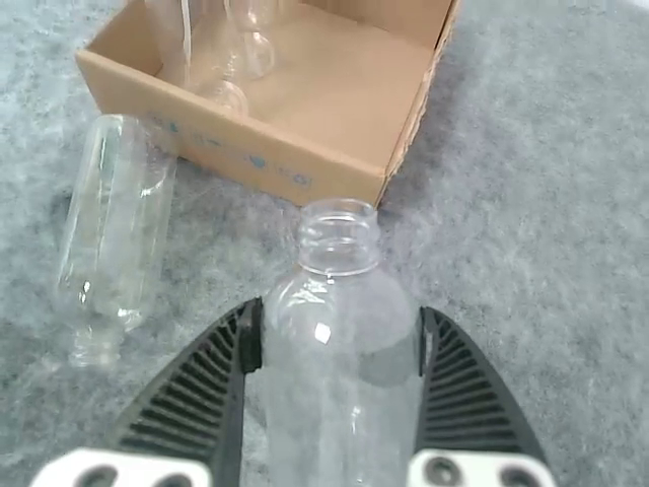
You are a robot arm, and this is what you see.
### In this image, which is closer: the spot at pixel x=510, y=33 or the spot at pixel x=518, y=459? Format: JSON
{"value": "spot at pixel x=518, y=459"}

### Work out how far the spot at pixel x=327, y=131 is from the camera's viewpoint. Measure in cm. Format: JSON
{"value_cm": 28}

### So how far away from us is the spot at pixel x=370, y=421 in this picture? Measure in cm. Format: JSON
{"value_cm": 13}

### Which is farther from the spot the photo was taken from, the spot at pixel x=443, y=240 or the spot at pixel x=521, y=398? Format: JSON
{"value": "spot at pixel x=443, y=240"}

### Is it more than 19 cm from the camera to the spot at pixel x=214, y=264? Format: JSON
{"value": true}

